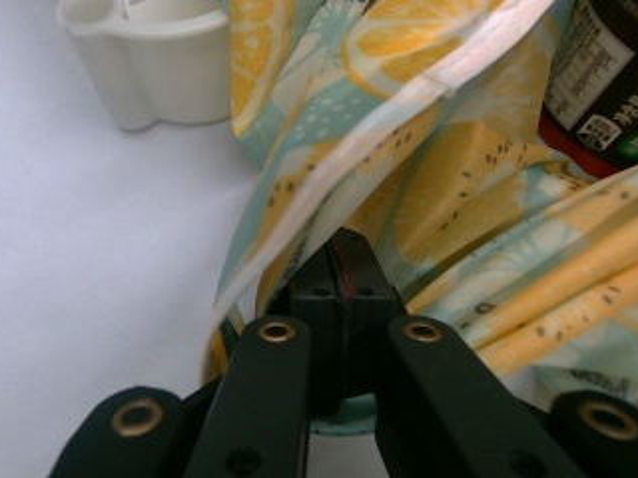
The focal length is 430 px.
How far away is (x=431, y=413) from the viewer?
55 millimetres

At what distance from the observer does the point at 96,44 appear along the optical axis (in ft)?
0.333

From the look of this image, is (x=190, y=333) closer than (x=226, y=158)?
Yes

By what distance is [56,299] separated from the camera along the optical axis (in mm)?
108

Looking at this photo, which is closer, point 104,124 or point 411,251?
point 411,251

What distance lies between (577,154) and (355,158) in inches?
3.60

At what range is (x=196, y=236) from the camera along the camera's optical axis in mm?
119

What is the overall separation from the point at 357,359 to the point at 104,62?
0.096m

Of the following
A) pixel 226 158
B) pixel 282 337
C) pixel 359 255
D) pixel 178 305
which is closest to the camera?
pixel 282 337

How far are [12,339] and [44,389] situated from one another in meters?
0.016

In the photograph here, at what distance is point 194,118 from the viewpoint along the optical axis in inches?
5.15

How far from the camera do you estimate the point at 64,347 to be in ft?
0.338

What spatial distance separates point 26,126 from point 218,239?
0.077 m

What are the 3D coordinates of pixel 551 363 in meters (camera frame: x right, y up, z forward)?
(0.046, -0.025, 0.090)

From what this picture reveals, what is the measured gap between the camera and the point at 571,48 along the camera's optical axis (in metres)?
0.117

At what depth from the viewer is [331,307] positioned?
76 millimetres

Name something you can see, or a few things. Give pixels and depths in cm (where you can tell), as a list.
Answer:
- dark package [625,80]: 10.9 cm
- bag [457,170]

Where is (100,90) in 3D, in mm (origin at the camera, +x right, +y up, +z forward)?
(-62, 42, 118)
